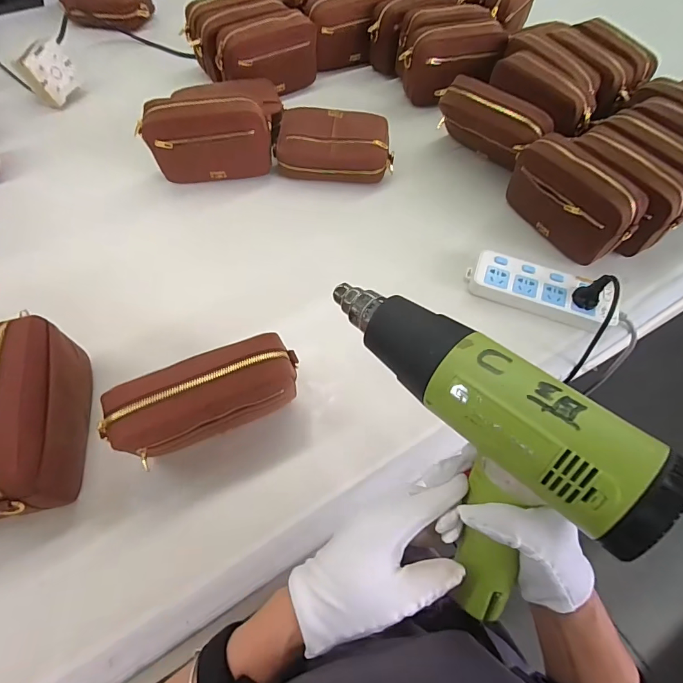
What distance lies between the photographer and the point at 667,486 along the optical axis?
20.8 centimetres

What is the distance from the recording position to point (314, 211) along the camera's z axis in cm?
69.1

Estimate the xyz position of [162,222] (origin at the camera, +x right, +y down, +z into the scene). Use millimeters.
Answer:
(-297, -198, 664)

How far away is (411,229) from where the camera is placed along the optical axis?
67.4cm

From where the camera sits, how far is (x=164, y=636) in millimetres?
391

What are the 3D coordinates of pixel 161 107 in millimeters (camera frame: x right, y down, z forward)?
(-270, -351, 600)

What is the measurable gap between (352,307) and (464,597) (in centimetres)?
24.3

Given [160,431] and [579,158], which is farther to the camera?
[579,158]

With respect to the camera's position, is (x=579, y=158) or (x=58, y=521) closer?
(x=58, y=521)

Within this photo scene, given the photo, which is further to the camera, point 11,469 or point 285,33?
point 285,33

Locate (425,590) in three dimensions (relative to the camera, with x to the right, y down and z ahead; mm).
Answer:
(58, 171, 274)

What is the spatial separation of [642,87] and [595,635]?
781 mm

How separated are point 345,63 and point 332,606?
0.961 meters

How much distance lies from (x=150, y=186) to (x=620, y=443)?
2.427ft

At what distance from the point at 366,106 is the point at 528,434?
75.6cm

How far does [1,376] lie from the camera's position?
1.260 feet

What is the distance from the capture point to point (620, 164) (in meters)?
0.563

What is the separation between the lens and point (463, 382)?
26.9cm

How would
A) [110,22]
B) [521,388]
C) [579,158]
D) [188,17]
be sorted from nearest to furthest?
[521,388] → [579,158] → [188,17] → [110,22]

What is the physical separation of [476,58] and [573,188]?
35.2 cm

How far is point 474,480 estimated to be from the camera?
295 mm

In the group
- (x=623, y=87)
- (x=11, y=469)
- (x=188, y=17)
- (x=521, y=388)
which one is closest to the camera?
(x=521, y=388)

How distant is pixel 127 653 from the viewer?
0.385m
